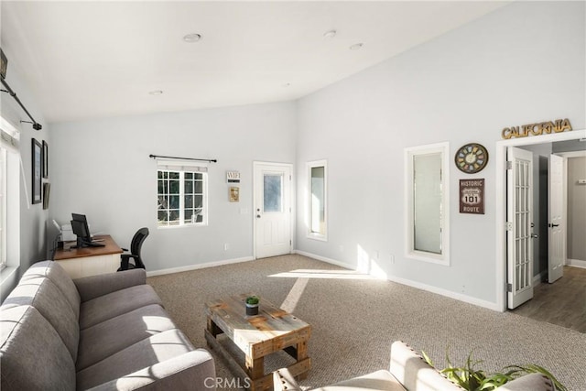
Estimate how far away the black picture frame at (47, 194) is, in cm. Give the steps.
Edge pixels: (47, 182), (46, 209)
Physical size ≈ 35.0 cm
Size in the image = √((47 - 46)² + (209 - 182)²) = 27 px
Focal length ≈ 310 px
Distance from the camera = focal length · physical size / size in the image = 310 · 35.0 / 27 = 401.9 cm
